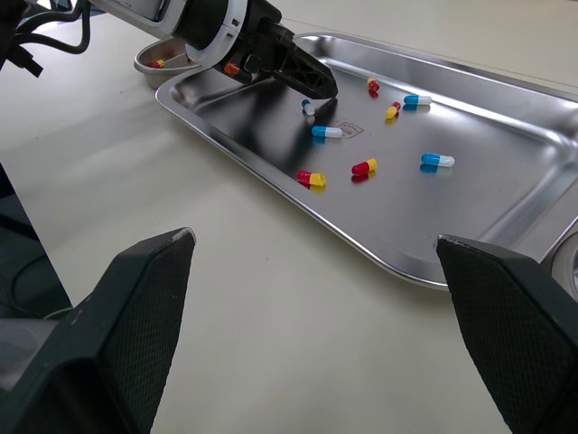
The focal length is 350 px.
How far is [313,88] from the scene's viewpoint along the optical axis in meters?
0.296

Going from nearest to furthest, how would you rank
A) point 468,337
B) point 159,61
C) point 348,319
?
1. point 468,337
2. point 348,319
3. point 159,61

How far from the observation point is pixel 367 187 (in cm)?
22.4

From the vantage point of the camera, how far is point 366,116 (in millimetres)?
290

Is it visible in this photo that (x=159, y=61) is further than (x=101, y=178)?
Yes

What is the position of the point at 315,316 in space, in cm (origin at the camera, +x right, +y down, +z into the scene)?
(1.2, 4.6, 16.7)

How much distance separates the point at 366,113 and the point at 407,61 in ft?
0.232

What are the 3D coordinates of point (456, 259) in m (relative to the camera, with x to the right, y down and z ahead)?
(0.044, 0.010, 0.092)

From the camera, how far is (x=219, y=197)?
233 mm

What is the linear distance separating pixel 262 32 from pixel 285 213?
148 millimetres

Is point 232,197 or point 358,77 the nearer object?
point 232,197

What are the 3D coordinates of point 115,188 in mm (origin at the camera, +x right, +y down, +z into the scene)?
(-126, -23, 252)

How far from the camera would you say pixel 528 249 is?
0.149 meters

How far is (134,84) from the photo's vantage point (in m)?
0.391

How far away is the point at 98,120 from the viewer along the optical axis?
33.5 centimetres

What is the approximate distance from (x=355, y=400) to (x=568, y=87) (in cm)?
33.9

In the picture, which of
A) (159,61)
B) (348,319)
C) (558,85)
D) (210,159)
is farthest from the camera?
(159,61)

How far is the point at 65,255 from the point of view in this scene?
208mm

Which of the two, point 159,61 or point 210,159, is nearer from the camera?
point 210,159

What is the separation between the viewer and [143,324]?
6.7 centimetres
